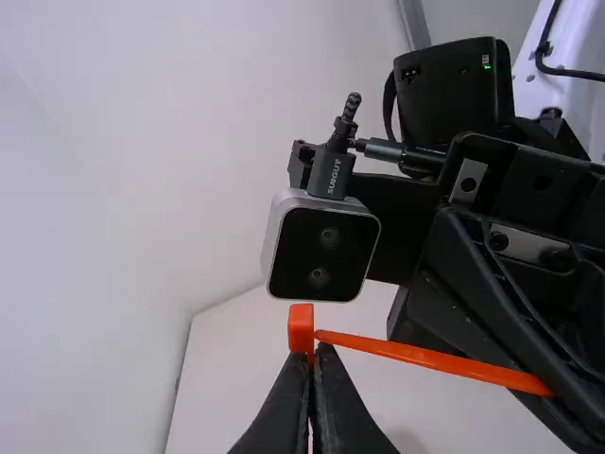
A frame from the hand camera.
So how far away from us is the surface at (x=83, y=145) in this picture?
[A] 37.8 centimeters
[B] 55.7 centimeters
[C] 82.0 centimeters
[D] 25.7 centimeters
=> C
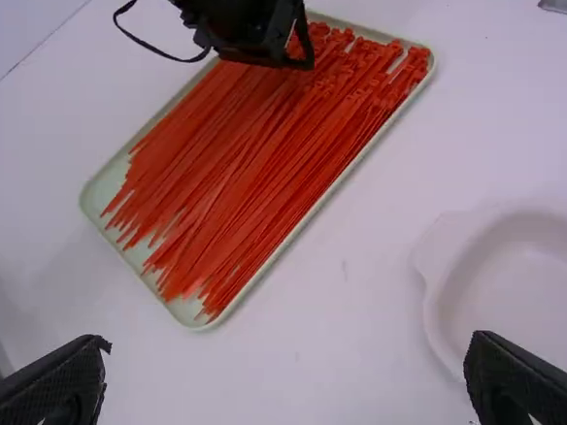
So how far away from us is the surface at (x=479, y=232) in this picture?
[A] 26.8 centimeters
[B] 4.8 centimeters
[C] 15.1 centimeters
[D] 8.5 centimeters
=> A
